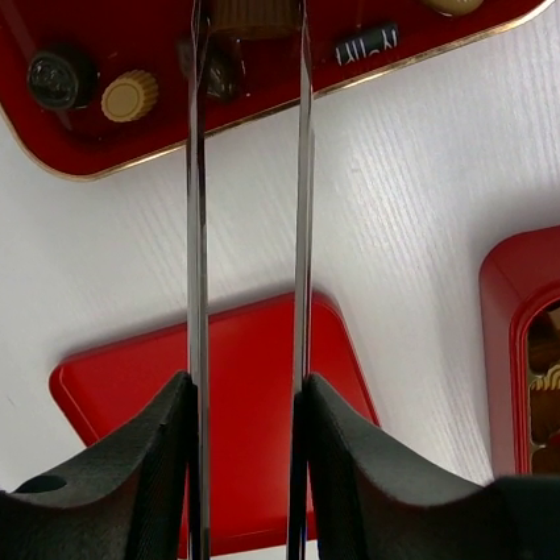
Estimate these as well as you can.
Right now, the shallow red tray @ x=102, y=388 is 20.3 cm from the gripper tips.
